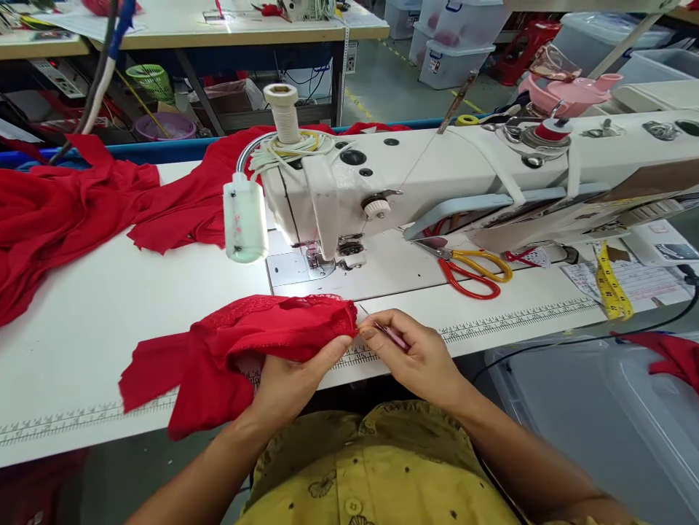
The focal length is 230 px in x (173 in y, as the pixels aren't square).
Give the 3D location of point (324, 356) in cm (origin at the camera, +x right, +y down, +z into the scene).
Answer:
(-2.4, 11.7, 21.4)

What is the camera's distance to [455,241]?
397 mm

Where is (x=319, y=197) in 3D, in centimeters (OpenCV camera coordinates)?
(-1.4, -3.9, 10.4)

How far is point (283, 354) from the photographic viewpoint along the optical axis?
8.22 inches

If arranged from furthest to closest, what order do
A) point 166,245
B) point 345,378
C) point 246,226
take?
point 166,245
point 345,378
point 246,226

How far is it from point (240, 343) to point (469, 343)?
28.3cm

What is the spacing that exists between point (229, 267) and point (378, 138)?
0.925 feet

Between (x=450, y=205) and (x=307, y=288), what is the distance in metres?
0.230

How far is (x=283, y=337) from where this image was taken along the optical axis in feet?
0.660

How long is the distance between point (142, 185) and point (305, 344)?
1.490 ft

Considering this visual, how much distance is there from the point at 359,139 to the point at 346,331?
220 millimetres

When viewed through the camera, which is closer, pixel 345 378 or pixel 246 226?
pixel 246 226

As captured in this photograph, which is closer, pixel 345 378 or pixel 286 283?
pixel 345 378

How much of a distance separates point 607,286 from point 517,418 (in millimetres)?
646

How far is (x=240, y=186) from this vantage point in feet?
0.523

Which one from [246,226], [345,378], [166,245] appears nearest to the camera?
[246,226]

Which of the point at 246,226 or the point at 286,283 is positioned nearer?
the point at 246,226

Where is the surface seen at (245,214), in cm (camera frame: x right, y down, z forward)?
(-7.3, -4.5, 15.5)

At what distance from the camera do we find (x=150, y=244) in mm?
308

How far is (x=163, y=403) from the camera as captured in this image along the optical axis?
0.787 feet

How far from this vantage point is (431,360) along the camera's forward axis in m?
0.210

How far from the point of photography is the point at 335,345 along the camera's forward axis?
0.224 meters

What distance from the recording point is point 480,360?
0.764m
